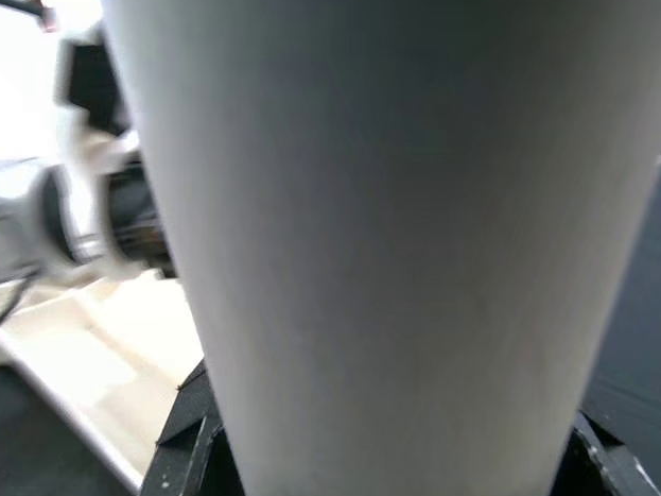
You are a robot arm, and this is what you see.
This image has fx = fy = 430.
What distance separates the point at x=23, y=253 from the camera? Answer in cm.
20.4 cm.
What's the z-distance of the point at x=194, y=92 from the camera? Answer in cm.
4.0 cm.
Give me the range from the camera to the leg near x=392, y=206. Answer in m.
0.040 m.
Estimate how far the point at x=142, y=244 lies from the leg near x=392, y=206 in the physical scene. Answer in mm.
166 mm.
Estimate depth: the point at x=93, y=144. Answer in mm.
161 mm.
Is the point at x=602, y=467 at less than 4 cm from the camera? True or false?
False.
